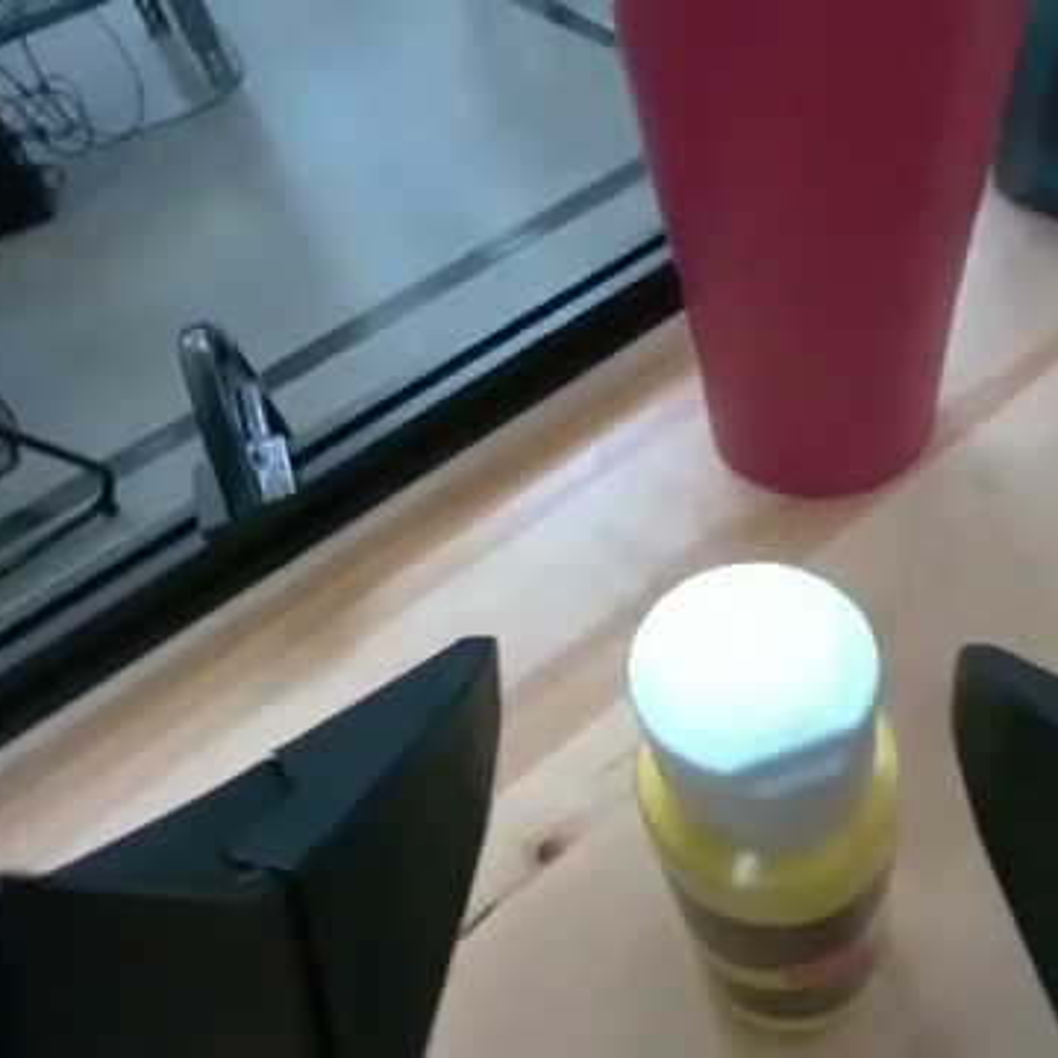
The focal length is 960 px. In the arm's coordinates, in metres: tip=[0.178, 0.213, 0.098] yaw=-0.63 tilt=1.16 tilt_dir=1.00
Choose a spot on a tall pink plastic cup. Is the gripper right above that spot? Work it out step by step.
Tall pink plastic cup: at (830, 218)
Spot straight below the gripper: (731, 703)
Error right in the image ≈ 0.025 m
Error up in the image ≈ 0.102 m
Image right, in the arm's axes = (cos(yaw), sin(yaw)) = (cos(-0.63), sin(-0.63)) = (0.808, -0.589)
Image up, in the arm's axes = (-sin(yaw), cos(yaw)) = (0.589, 0.808)
Move = error right × image right + error up × image up = 0.025 × (0.808, -0.589) + 0.102 × (0.589, 0.808) = (0.080, 0.068) m
New position = tip + move = (0.178, 0.213) + (0.080, 0.068) = (0.258, 0.281) m
Length of the move = √(0.080² + 0.068²) = 0.105 m
Lined up (within 0.02 m)? 0.105 ≥ 0.02, so no
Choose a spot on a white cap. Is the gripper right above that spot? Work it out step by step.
White cap: at (762, 794)
Spot straight below the gripper: (731, 703)
Error right in the image ≈ 0.002 m
Error up in the image ≈ -0.016 m
Image right, in the arm's axes = (cos(yaw), sin(yaw)) = (cos(-0.63), sin(-0.63)) = (0.808, -0.589)
Image up, in the arm's axes = (-sin(yaw), cos(yaw)) = (0.589, 0.808)
Move = error right × image right + error up × image up = 0.002 × (0.808, -0.589) + (-0.016) × (0.589, 0.808) = (-0.008, -0.014) m
New position = tip + move = (0.178, 0.213) + (-0.008, -0.014) = (0.170, 0.199) m
Length of the move = √((-0.008)² + (-0.014)²) = 0.016 m
Lined up (within 0.02 m)? 0.016 < 0.02, so yes
